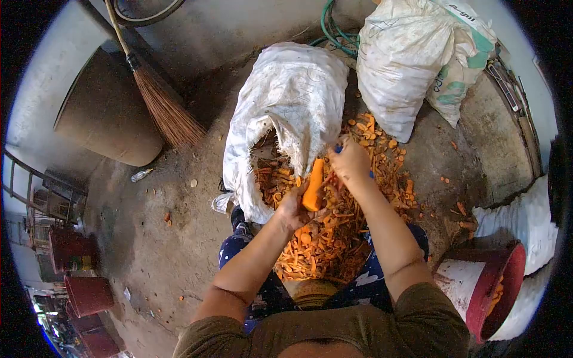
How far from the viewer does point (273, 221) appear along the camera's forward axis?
0.357 meters

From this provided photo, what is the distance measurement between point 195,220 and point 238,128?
1.844 feet

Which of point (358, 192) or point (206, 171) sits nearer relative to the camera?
point (358, 192)

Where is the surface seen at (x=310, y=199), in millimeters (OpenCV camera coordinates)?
(53, 36, 368)

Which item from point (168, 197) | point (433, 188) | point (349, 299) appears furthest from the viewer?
point (168, 197)

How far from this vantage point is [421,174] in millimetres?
807

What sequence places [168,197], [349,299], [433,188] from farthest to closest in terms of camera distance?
[168,197]
[433,188]
[349,299]

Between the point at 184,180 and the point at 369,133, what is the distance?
3.643 feet

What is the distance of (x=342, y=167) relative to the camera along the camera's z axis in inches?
13.20

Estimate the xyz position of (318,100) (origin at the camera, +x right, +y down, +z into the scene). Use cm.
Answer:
(16.2, -37.7, 78.6)

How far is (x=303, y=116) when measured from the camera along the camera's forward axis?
0.809m

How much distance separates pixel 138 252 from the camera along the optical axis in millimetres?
961

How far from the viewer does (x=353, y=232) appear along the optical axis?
696 mm

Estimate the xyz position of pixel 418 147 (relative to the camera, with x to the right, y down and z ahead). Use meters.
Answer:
(0.788, -0.202, 0.846)

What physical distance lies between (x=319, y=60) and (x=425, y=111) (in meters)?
0.784

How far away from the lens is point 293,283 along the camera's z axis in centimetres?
79.5

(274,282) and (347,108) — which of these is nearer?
(274,282)

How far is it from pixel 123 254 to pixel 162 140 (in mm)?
1007

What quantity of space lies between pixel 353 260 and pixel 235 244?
1.862ft

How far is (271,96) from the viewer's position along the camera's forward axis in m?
0.832

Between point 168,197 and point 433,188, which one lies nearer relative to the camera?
point 433,188

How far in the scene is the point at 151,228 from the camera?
38.25 inches

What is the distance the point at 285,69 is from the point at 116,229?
174.4 cm
